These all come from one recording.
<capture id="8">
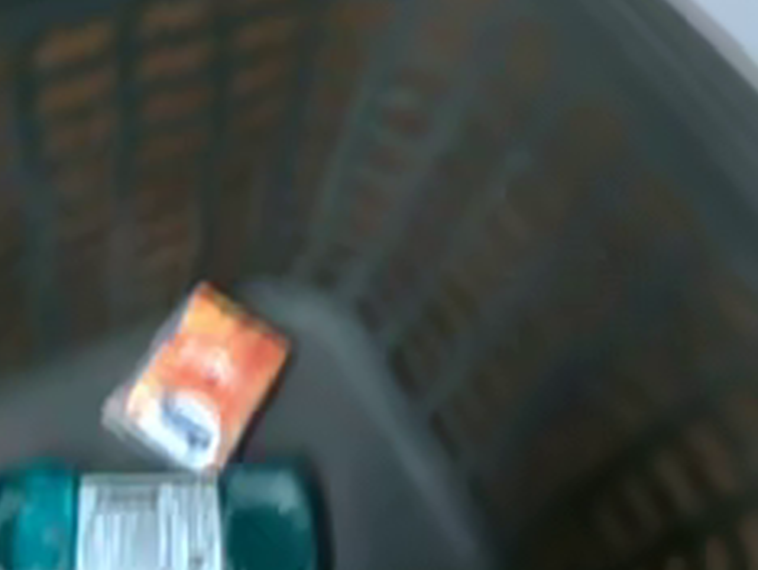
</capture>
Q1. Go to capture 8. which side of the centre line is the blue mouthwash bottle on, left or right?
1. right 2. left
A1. 2

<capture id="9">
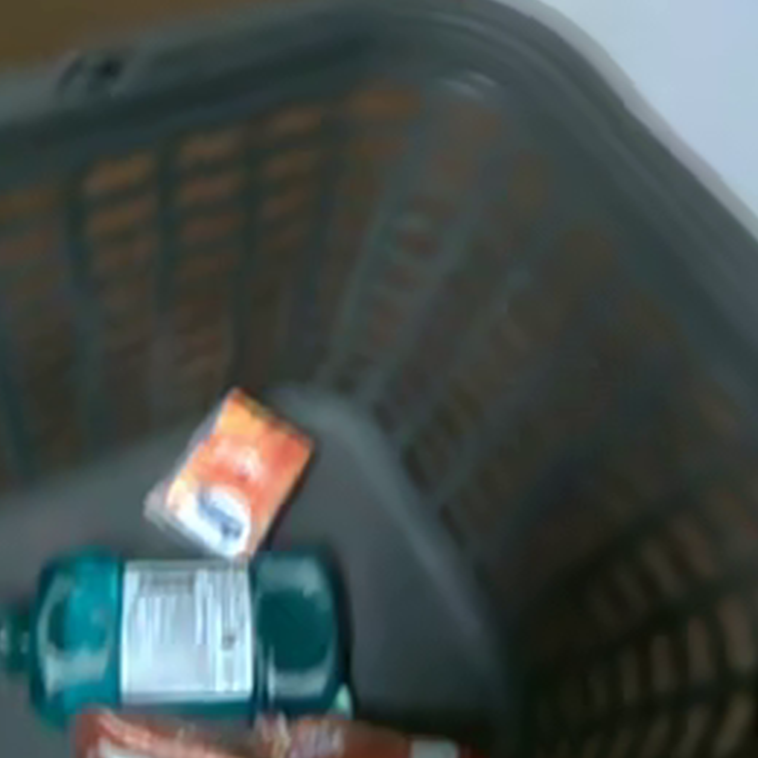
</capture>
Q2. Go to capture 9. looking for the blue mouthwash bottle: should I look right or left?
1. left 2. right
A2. 1

